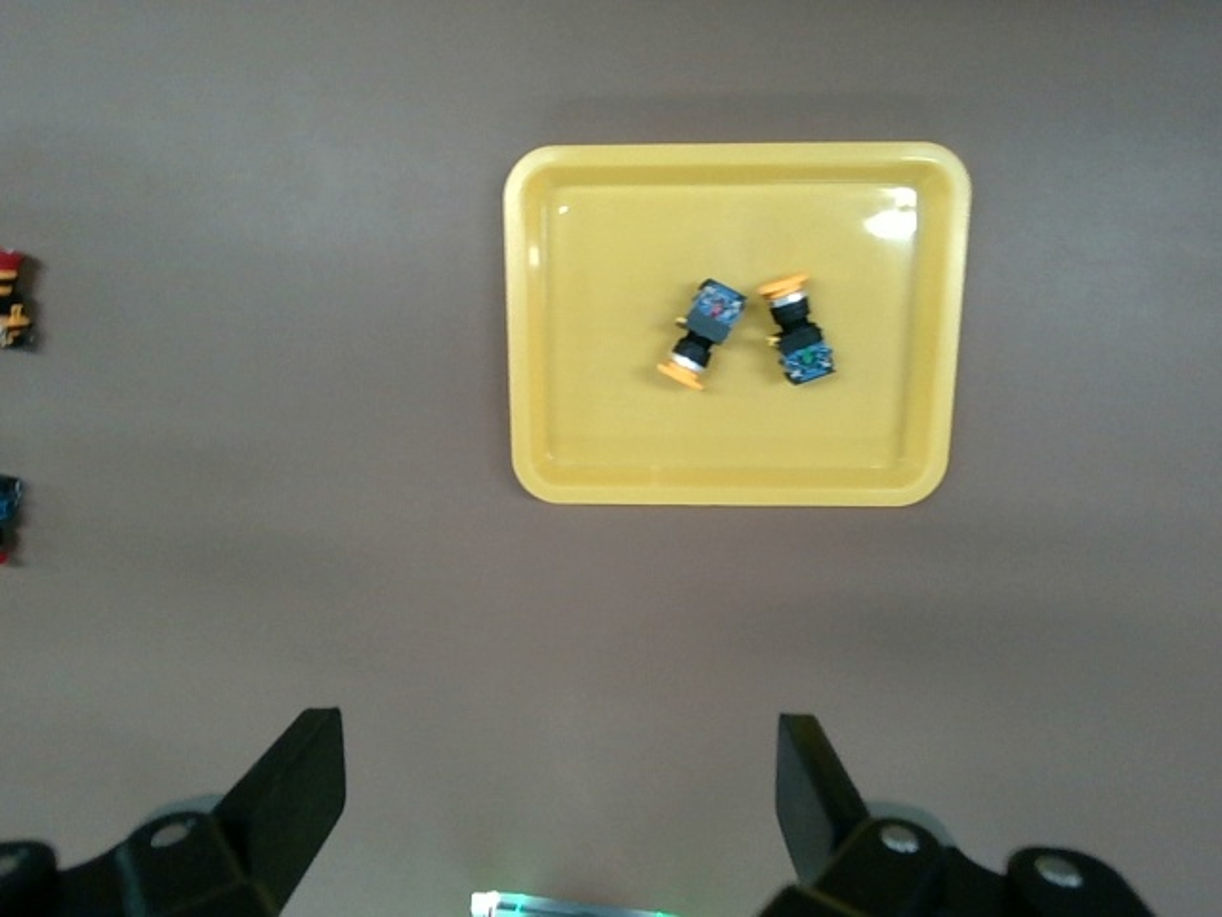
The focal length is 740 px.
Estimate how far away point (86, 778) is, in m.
0.688
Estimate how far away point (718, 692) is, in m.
0.635
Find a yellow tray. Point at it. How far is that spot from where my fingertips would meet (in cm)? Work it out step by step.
Where the fingertips would meet: pixel (567, 730), depth ≈ 16.4 cm
Yellow tray: pixel (554, 469), depth ≈ 59.7 cm
Forward = object depth − fingertip depth = 59.7 − 16.4 = 43.3 cm
Right of the fingertips ≈ -3.9 cm
Down from the fingertips ≈ -5.4 cm
Distance = √(forward² + right² + down²) = √(43.3² + (-3.9)² + (-5.4)²) = 43.8 cm
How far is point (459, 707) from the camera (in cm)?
65.1
